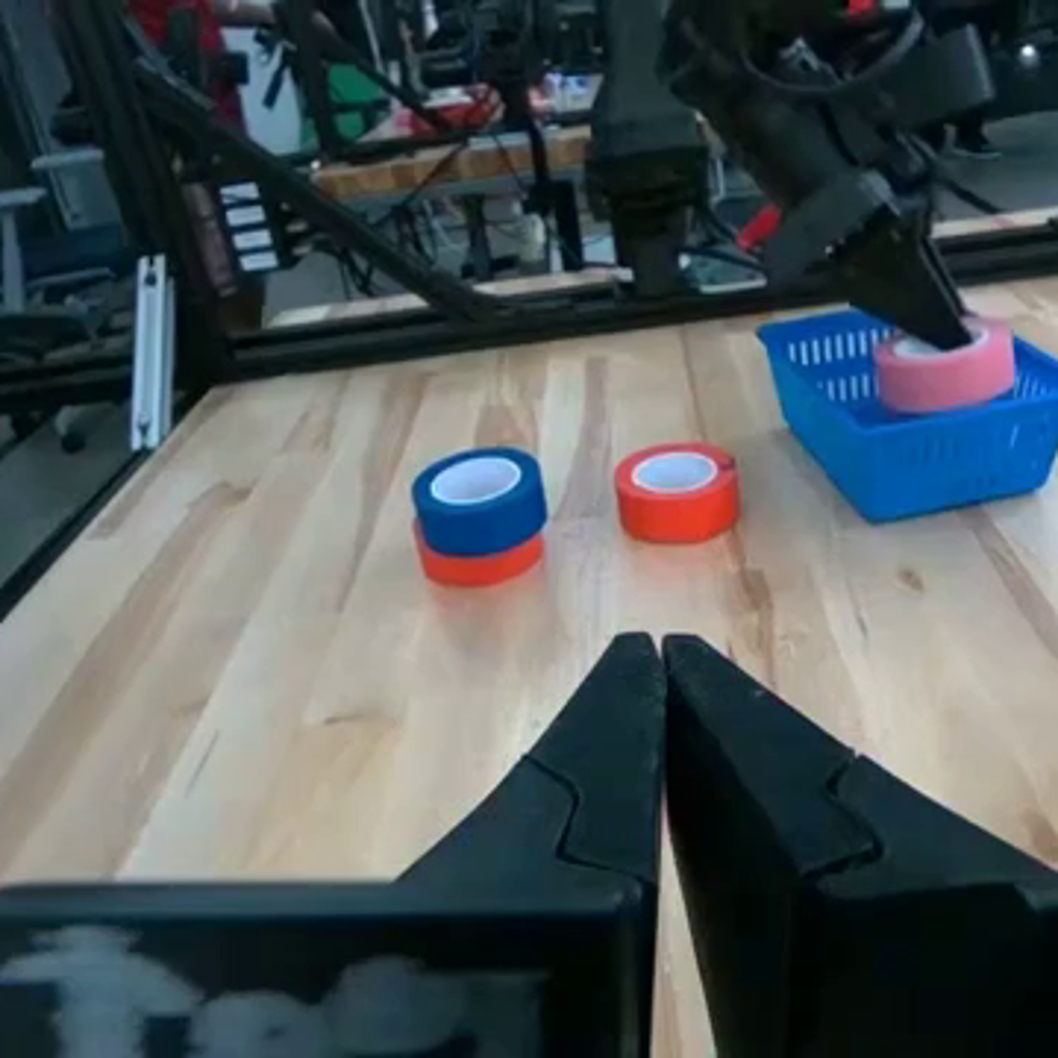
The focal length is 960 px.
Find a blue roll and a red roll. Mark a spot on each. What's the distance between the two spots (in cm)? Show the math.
Blue roll: pixel (483, 486), depth ≈ 44.7 cm
Red roll: pixel (680, 483), depth ≈ 47.0 cm
Gap in the image plane ≈ 9.4 cm
Depth gap = 47.0 - 44.7 = 2.3 cm
Distance = √(gap in the image plane² + depth gap²) = √(9.4² + 2.3²) = 9.7 cm
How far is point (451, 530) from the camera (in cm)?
43.5
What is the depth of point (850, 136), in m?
0.411
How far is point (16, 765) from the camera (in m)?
0.388
